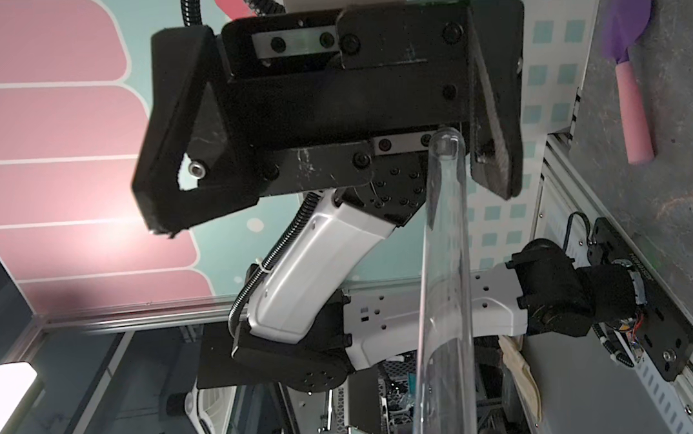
What distance is the point at (129, 112) from the camera at? roughly 71cm
Please report the distance between the lens and the point at (453, 48). roughly 17cm
For the log: distance between the point at (608, 206) and the point at (129, 112)? roughly 69cm
How far is the point at (37, 391) from where the picture was taken? roughly 80cm
I'd like the distance from the camera to the point at (608, 206). roughly 51cm
What depth would a depth sensor at the camera report for the point at (601, 333)? roughly 53cm
